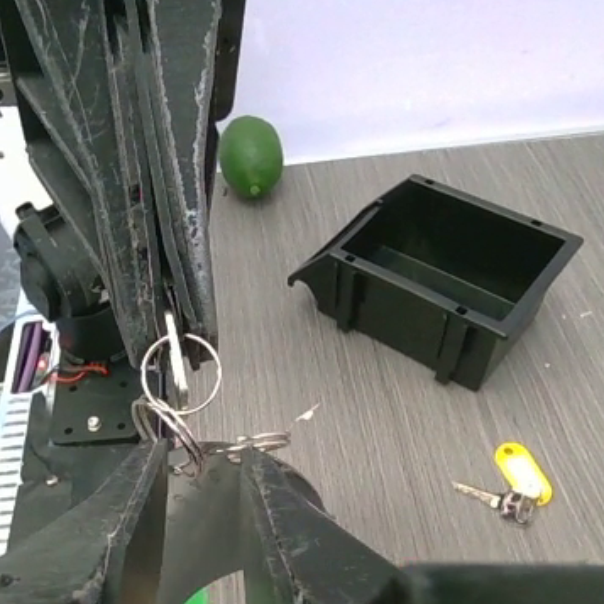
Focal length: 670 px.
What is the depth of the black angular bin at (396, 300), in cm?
51.8
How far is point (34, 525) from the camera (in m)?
0.456
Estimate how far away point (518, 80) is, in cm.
70.6
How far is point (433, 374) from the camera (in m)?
0.504
